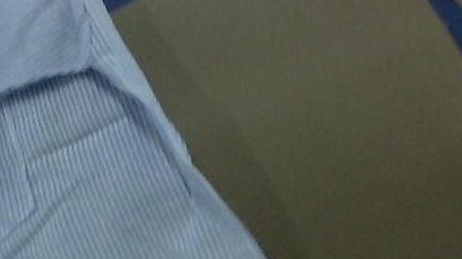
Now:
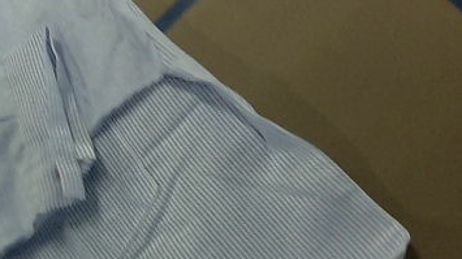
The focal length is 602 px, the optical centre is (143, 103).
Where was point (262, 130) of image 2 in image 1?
[188, 181]
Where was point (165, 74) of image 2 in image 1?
[91, 67]
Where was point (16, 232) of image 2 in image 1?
out of view
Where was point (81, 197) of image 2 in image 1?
out of view
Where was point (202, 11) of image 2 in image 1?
[166, 0]
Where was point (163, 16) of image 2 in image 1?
out of view
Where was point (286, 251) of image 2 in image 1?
out of view
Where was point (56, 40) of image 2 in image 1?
out of view
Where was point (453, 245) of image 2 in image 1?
out of view
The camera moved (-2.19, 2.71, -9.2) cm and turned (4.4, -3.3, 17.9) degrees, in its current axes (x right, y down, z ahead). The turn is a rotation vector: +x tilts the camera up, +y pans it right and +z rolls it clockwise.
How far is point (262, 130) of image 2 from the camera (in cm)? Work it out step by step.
In image 1: (188, 181)
Lens distortion: small
Without the rotation = (188, 181) rotated by (-4.4, 3.3, -17.9) degrees = (253, 205)
Shift in y = 205 - 130 = 75 px
Pixels from centre = 205 - 103 = 102 px
Depth = (focal length * move down - pixels from centre * move ahead) / shift = (602 * 2.71 - 102 * (-9.2)) / 75 = (1631.42 - (-938.4)) / 75 = 2569.82 / 75 = 34.3 cm
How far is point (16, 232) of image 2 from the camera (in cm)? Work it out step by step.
In image 1: out of view, so can't triangulate
Depth: about 37.4 cm
